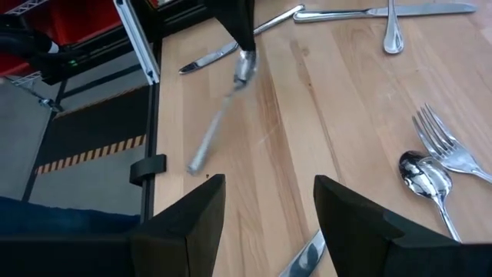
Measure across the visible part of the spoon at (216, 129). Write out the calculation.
Actual size: about 17.0 cm
Opposite edges: (197, 173), (253, 51)
Size in pixels = sqrt((253 - 197)^2 + (173 - 51)^2) = 134 px
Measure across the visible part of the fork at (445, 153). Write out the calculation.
Actual size: about 2.7 cm
Opposite edges: (438, 160), (459, 142)
Size in pixels = sqrt((459 - 438)^2 + (160 - 142)^2) = 28 px
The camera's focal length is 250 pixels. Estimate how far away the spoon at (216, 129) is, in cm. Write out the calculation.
Distance from the camera = focal length * actual size / size in pixels = 250 * 17.0 / 134 = 31.7 cm
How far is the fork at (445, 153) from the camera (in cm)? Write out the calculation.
Distance from the camera = focal length * actual size / size in pixels = 250 * 2.7 / 28 = 24.1 cm
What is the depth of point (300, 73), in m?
0.331
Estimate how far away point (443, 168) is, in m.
0.227
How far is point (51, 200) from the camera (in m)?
1.546
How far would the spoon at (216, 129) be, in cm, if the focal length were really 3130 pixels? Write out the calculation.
Distance from the camera = focal length * actual size / size in pixels = 3130 * 17.0 / 134 = 397.1 cm
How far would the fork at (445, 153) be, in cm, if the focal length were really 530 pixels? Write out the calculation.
Distance from the camera = focal length * actual size / size in pixels = 530 * 2.7 / 28 = 51.1 cm
